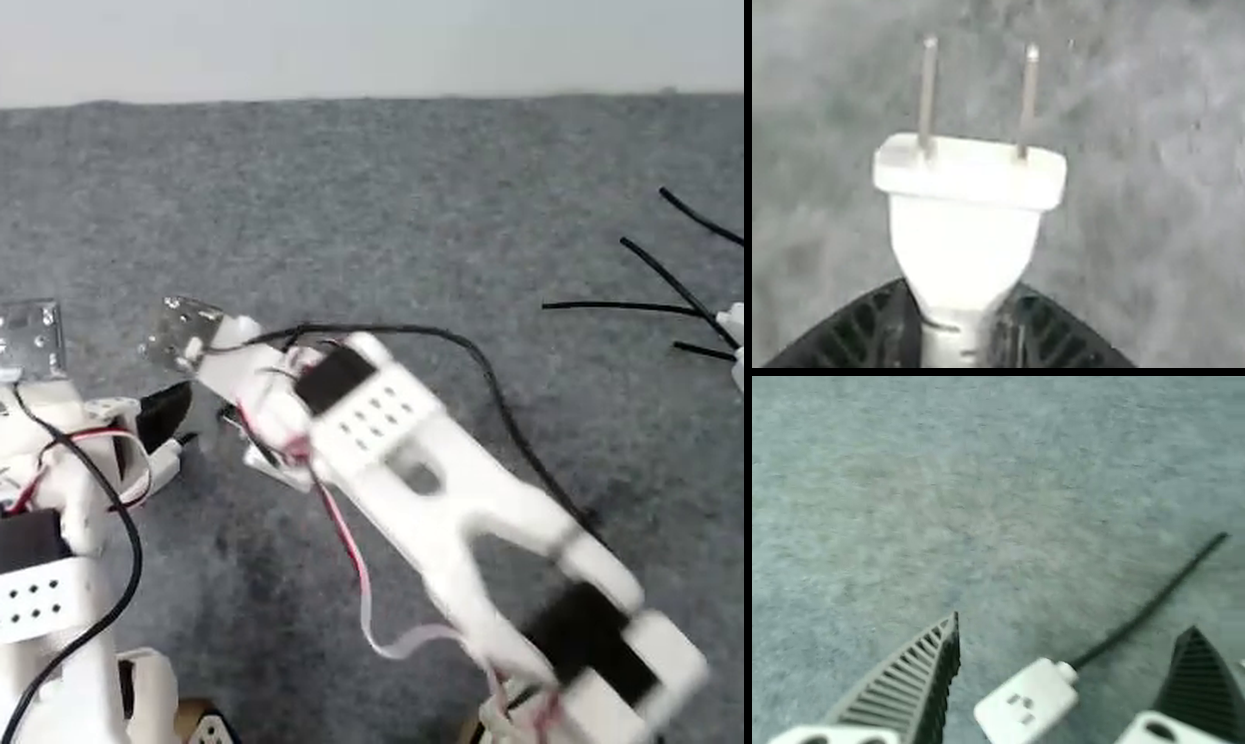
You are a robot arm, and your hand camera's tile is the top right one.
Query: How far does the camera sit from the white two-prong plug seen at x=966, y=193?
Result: roughly 120 millimetres
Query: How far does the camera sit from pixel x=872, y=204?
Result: roughly 183 millimetres
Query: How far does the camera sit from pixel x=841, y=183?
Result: roughly 181 millimetres
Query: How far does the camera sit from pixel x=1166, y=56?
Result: roughly 185 millimetres
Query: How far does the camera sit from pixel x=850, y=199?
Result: roughly 182 millimetres
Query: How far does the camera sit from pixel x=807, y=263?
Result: roughly 184 millimetres
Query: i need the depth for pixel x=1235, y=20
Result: roughly 186 millimetres
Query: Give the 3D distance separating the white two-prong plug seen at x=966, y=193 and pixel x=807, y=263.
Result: roughly 76 millimetres
